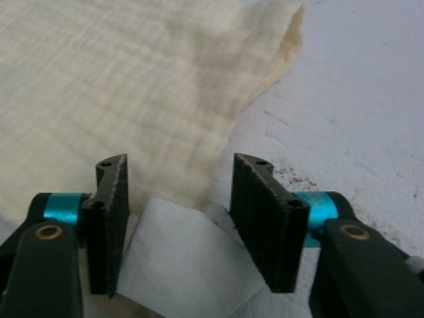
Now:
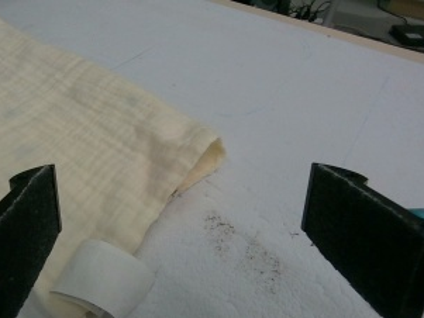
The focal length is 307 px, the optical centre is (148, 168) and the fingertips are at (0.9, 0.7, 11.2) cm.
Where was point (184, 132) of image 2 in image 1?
[243, 19]
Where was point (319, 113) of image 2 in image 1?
out of view
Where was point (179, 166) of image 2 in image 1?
[250, 62]
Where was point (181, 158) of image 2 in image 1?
[250, 49]
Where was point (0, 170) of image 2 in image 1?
out of view
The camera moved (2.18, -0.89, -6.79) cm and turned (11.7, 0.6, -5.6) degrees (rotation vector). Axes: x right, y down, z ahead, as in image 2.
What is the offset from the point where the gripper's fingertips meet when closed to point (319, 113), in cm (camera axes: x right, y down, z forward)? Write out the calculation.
In image 1: out of view, so can't triangulate
Depth by eye ≈ 24.6 cm
Right of the camera = (x − centre x) × depth / focal length = (319 − 148) × 24.6 / 307 = 13.7 cm
Down from the camera = (y − centre y) × depth / focal length = (113 − 168) × 24.6 / 307 = -4.4 cm
Offset = (right, down, depth) − fingertips = (13.7, -4.4, 24.6) − (0.9, 0.7, 11.2) = (12.8, -5.1, 13.4) cm
Between the fingers? no
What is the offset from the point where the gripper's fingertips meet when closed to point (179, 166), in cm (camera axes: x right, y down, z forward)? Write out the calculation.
In image 1: (250, 62)
Lens distortion: small
Corrected for the turn = (250, 62) rotated by (-11.7, -0.6, 5.6) degrees = (248, 138)
Shift in x = 248 − 179 = 69 px
Pixels from centre = 248 − 148 = 100 px
Depth = (focal length × move right − pixels from centre × move ahead) / shift = (307 × 2.18 − 100 × (-6.79)) / 69 = (669.26 − (-679)) / 69 = 1348.26 / 69 = 19.5 cm
Right of the camera = (x − centre x) × depth / focal length = (179 − 148) × 19.5 / 307 = 2.0 cm
Down from the camera = (y − centre y) × depth / focal length = (166 − 168) × 19.5 / 307 = -0.1 cm
Offset = (right, down, depth) − fingertips = (2.0, -0.1, 19.5) − (0.9, 0.7, 11.2) = (1.1, -0.8, 8.3) cm
Between the fingers? no
